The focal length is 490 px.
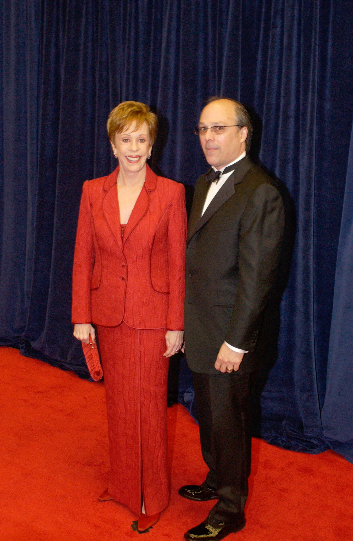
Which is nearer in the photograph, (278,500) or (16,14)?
(278,500)

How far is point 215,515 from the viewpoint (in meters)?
1.96

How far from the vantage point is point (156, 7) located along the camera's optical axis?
330 cm

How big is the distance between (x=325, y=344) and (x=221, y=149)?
4.99ft

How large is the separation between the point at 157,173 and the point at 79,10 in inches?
57.5

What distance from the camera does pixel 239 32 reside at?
9.45 feet

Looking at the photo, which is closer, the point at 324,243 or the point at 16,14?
the point at 324,243

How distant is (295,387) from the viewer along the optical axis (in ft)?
9.36

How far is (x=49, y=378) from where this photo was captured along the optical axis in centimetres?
359

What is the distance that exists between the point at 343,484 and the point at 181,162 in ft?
6.80

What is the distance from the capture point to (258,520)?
6.89 ft

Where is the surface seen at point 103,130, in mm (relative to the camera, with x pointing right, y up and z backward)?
(-531, 1018, -3586)

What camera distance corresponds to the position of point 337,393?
8.89ft

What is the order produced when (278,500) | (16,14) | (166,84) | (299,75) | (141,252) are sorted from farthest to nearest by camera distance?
(16,14) → (166,84) → (299,75) → (278,500) → (141,252)

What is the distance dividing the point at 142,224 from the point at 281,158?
1270mm

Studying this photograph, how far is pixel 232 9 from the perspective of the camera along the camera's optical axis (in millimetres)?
2867

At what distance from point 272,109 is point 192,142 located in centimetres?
58

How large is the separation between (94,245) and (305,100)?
4.92ft

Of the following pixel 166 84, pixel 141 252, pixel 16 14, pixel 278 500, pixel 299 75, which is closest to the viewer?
pixel 141 252

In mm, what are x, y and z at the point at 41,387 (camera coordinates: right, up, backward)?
(-931, -810, -3404)

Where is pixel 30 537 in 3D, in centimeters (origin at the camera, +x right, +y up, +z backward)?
(-57, -105, -193)

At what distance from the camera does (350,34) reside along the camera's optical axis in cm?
259

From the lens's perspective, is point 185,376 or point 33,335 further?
point 33,335
